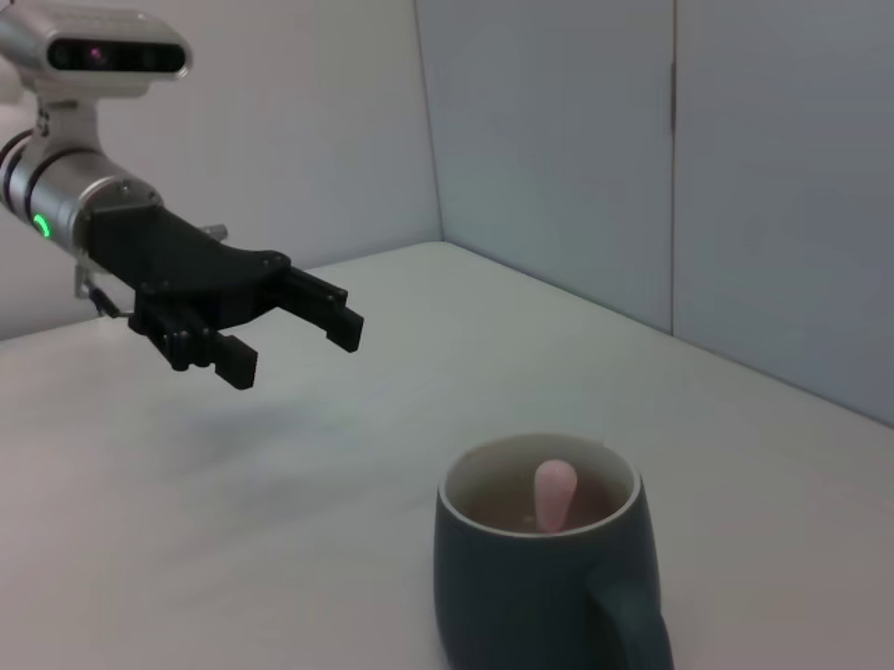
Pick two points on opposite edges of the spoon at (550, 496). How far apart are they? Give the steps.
Actual span ≈ 1.6 cm
Opposite edges: (535, 496), (573, 496)
Apparent span = 573 - 535 = 38 px
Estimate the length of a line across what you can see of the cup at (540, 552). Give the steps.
Actual span ≈ 8.6 cm
Opposite edges: (435, 552), (655, 552)
Apparent span = 655 - 435 = 220 px
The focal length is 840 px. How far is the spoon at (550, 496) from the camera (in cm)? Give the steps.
Depth = focal length * actual span / apparent span = 840 * 1.6 / 38 = 35.4 cm
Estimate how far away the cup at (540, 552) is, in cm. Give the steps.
Depth = focal length * actual span / apparent span = 840 * 8.6 / 220 = 32.8 cm
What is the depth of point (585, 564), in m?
0.302
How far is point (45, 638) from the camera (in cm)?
40.7
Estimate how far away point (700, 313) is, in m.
0.639
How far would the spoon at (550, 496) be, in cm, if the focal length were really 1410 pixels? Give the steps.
Depth = focal length * actual span / apparent span = 1410 * 1.6 / 38 = 59.4 cm
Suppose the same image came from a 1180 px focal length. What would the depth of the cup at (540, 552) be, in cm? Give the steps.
Depth = focal length * actual span / apparent span = 1180 * 8.6 / 220 = 46.1 cm
